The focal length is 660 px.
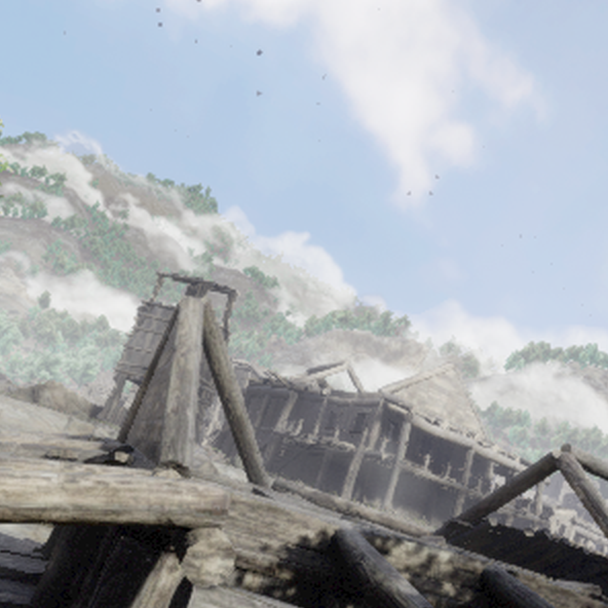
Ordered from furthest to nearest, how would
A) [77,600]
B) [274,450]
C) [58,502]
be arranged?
[274,450] → [77,600] → [58,502]

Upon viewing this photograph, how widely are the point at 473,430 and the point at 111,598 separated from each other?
3134cm

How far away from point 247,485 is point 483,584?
217 inches

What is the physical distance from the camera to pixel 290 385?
34.8 metres

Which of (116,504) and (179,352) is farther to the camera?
(179,352)

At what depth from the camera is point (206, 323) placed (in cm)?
1283

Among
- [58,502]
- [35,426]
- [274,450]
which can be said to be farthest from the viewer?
[274,450]

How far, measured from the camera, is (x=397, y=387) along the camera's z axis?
3270 centimetres

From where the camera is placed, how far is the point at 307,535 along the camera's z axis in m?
7.79

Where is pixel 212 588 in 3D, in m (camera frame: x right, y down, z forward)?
(-0.79, 2.44, 5.28)

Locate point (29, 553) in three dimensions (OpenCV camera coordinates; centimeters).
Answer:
(-648, 593, 1479)

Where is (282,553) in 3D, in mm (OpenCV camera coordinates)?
(-265, 3046, 7549)

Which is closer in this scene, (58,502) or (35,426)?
(58,502)

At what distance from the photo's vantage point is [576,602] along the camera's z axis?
8.92m

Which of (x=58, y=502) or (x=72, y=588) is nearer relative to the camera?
(x=58, y=502)

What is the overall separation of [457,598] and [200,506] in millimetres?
4470

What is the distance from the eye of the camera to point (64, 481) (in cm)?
525

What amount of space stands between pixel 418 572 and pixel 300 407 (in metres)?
29.1

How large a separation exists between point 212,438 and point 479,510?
40.5 meters

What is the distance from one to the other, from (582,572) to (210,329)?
534 inches

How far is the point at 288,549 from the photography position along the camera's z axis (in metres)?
7.62

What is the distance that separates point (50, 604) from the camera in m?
10.4

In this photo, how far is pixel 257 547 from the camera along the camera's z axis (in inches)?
294
